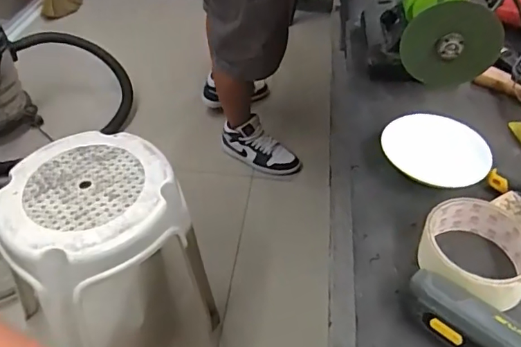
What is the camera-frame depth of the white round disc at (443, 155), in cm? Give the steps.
Edge pixels: (381, 132), (491, 169)
Real size across the view: about 11.6 cm
Size in pixels = sqrt((491 - 381)^2 + (169 - 132)^2) = 116 px
Focal length: about 510 px
Distance from the camera = focal length * real size / size in pixels = 510 * 11.6 / 116 = 51.0 cm
